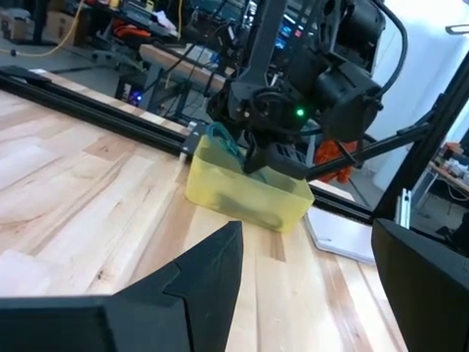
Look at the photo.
How far does the yellow bin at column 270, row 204 lie from the point of view of this shot in mm? Digits only.
=> 455
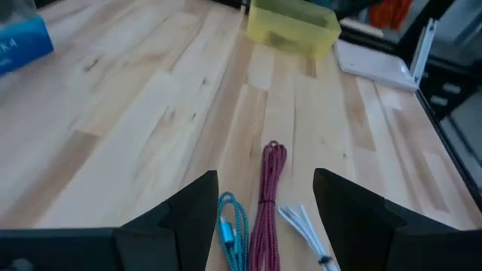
How far does the yellow bin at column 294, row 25 lie from the point of view of this shot in mm? Digits only.
=> 462
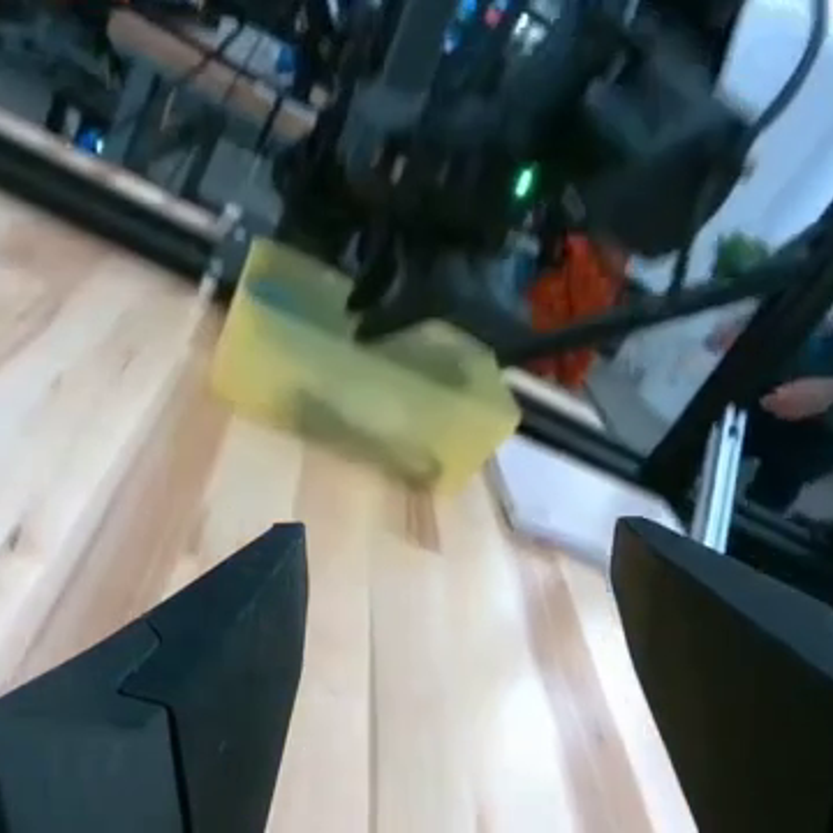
How far does the yellow bin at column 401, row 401 lie from the point of view of this shot in mm? Digits only.
=> 445
